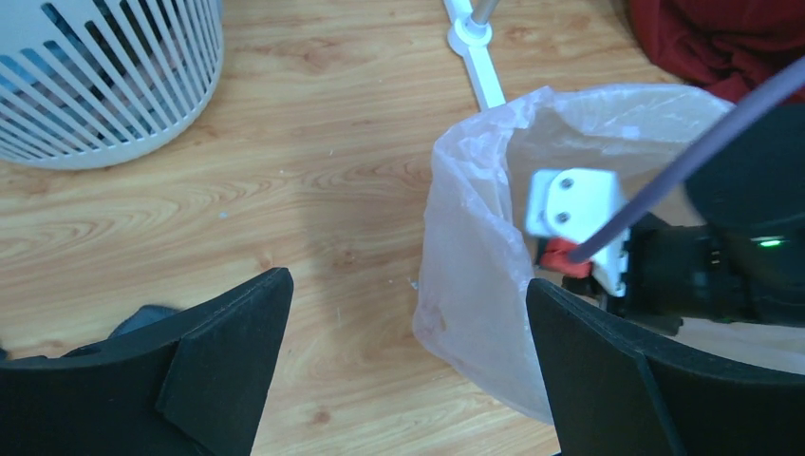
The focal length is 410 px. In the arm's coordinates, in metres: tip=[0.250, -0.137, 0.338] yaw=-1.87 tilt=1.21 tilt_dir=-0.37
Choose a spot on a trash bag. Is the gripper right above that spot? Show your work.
Trash bag: pixel (619, 127)
Spot straight below the gripper: (357, 342)
Offset right in the picture: about 0.162 m
Offset up in the picture: about 0.135 m
Picture right, in the arm's axes = (cos(yaw), sin(yaw)) = (cos(-1.87), sin(-1.87)) = (-0.295, -0.956)
Picture up, in the arm's axes = (-sin(yaw), cos(yaw)) = (0.956, -0.295)
Move = offset right * picture right + offset up * picture up = 0.162 * (-0.295, -0.956) + 0.135 * (0.956, -0.295) = (0.081, -0.195) m
Target = tip + move = (0.250, -0.137) + (0.081, -0.195) = (0.331, -0.332) m
Length of the move = sqrt(0.081^2 + (-0.195)^2) = 0.211 m
Lined up (within 0.02 m)? 0.211 >= 0.02, so no
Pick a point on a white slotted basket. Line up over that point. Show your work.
White slotted basket: pixel (110, 62)
Spot straight below the gripper: (357, 342)
Offset right in the picture: about -0.212 m
Offset up in the picture: about 0.192 m
Picture right, in the arm's axes = (cos(yaw), sin(yaw)) = (cos(-1.87), sin(-1.87)) = (-0.295, -0.956)
Picture up, in the arm's axes = (-sin(yaw), cos(yaw)) = (0.956, -0.295)
Move = offset right * picture right + offset up * picture up = -0.212 * (-0.295, -0.956) + 0.192 * (0.956, -0.295) = (0.246, 0.146) m
Target = tip + move = (0.250, -0.137) + (0.246, 0.146) = (0.496, 0.009) m
Length of the move = sqrt(0.246^2 + 0.146^2) = 0.286 m
Already lined up (within 0.02 m)? 0.286 >= 0.02, so no
